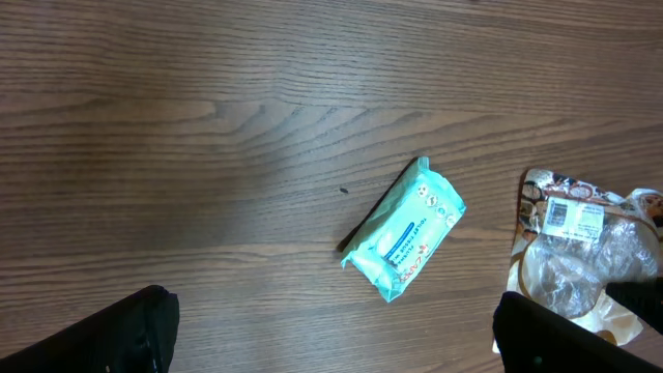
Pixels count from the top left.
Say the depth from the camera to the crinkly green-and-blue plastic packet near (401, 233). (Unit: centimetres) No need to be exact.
I'd say 31 centimetres.
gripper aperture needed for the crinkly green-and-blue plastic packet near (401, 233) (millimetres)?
69 millimetres
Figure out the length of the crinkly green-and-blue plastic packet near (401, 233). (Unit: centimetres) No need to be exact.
12 centimetres end to end.
